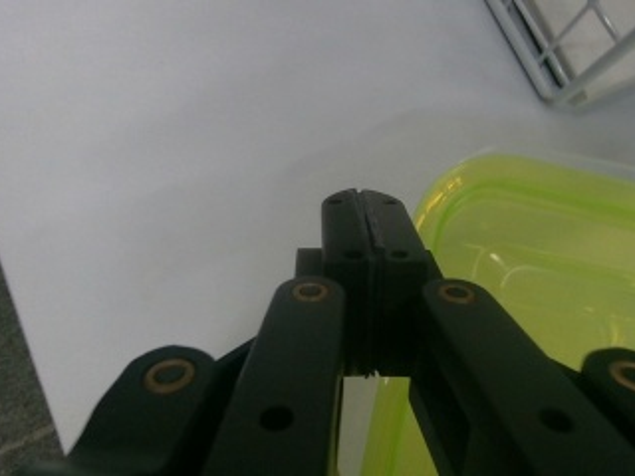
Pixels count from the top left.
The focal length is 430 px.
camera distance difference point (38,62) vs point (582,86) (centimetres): 2.2
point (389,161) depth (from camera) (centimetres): 15.6
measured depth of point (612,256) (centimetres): 14.9
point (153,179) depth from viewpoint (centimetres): 15.7
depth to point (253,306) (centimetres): 15.0
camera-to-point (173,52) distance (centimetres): 16.4
